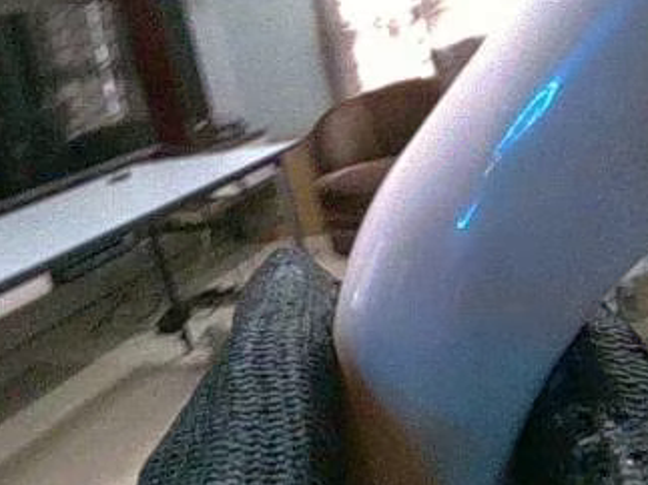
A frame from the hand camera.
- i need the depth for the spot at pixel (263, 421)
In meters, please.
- roughly 0.063 m
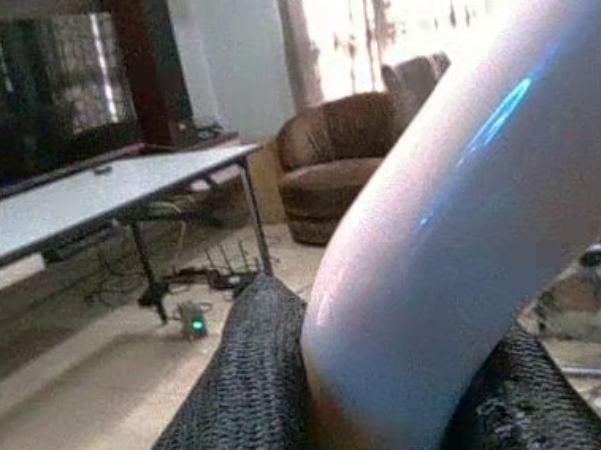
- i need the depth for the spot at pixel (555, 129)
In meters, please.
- roughly 0.063 m
